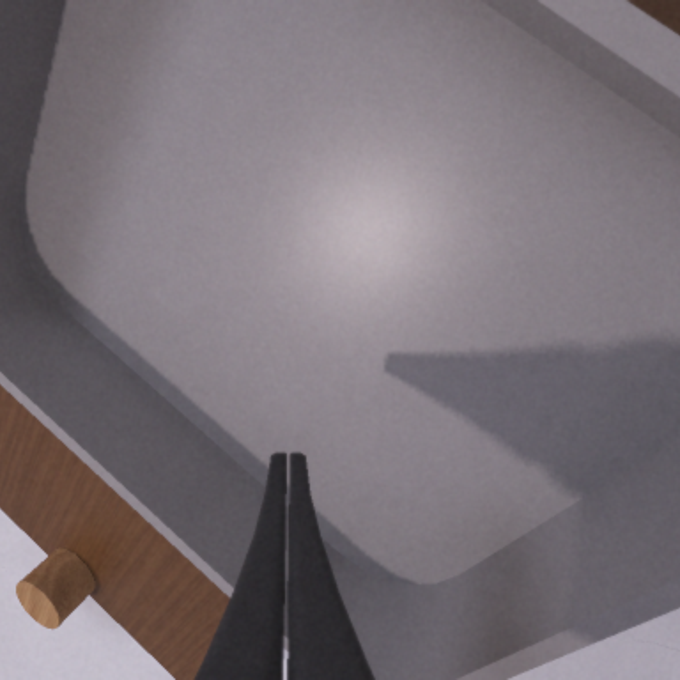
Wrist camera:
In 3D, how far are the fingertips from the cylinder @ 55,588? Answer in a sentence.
The cylinder @ 55,588 is located 9.1 inches from the end effector's fingertips.
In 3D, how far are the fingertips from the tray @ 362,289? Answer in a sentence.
The tray @ 362,289 is located 2.3 inches from the end effector's fingertips.
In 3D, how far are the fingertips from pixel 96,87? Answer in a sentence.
Pixel 96,87 is located 5.5 inches from the end effector's fingertips.
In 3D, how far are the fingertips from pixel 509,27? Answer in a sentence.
Pixel 509,27 is located 4.5 inches from the end effector's fingertips.
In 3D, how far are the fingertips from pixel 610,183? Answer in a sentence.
Pixel 610,183 is located 4.0 inches from the end effector's fingertips.
